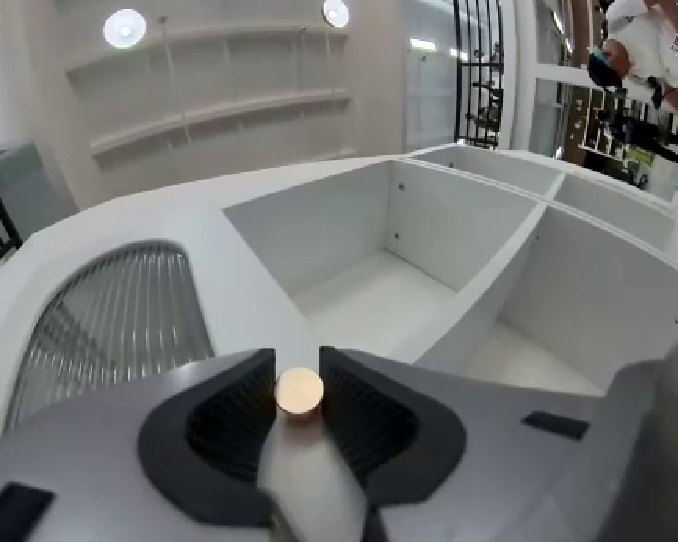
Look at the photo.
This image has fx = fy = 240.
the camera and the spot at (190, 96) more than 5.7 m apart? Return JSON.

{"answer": false}

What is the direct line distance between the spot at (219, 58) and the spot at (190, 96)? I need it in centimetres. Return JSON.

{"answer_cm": 84.8}

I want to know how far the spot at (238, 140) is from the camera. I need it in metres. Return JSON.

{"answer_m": 3.622}

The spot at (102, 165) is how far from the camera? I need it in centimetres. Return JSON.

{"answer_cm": 236.1}

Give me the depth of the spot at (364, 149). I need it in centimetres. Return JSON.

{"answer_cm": 537.5}

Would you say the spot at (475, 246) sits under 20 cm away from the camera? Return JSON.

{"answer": false}

